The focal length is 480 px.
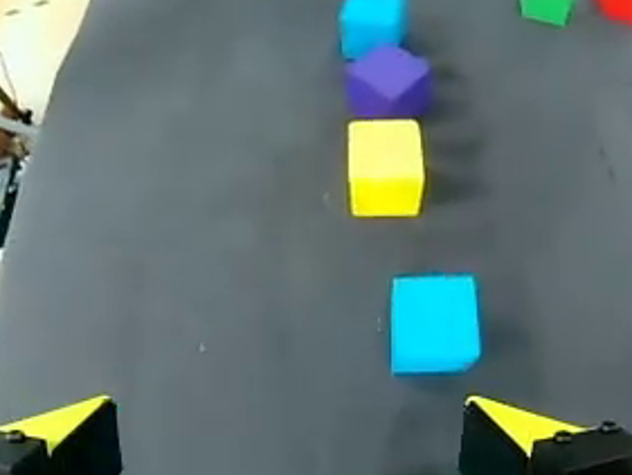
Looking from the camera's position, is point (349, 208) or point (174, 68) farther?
point (174, 68)

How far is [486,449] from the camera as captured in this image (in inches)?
3.51

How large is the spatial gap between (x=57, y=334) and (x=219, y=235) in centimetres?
9.5

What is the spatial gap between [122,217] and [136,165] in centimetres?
3.2

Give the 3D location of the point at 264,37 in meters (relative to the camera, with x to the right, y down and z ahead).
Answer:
(-0.031, -0.124, 0.275)

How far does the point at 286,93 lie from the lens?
0.252 m

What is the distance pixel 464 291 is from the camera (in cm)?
16.3

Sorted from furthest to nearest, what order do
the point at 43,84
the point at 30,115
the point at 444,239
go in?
the point at 43,84, the point at 30,115, the point at 444,239

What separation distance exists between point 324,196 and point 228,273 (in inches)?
2.23

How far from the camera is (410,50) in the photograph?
0.847 ft

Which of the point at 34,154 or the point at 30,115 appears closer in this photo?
the point at 34,154

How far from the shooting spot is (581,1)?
271 millimetres

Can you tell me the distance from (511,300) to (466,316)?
1.71 inches

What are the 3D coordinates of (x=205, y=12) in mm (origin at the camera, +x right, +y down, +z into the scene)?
(-75, -154, 294)

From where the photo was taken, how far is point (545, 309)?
187 millimetres

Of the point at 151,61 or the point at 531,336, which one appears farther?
the point at 151,61

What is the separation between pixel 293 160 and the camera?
231 millimetres

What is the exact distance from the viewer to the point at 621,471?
6.1 centimetres

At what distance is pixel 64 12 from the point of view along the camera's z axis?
1.611 metres

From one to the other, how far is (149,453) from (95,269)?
0.308ft

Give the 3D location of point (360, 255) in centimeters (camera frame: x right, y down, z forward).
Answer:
(2.0, 0.8, 20.7)

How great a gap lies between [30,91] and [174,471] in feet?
5.521

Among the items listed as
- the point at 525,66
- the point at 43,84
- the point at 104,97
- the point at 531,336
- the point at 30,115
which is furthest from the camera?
the point at 43,84
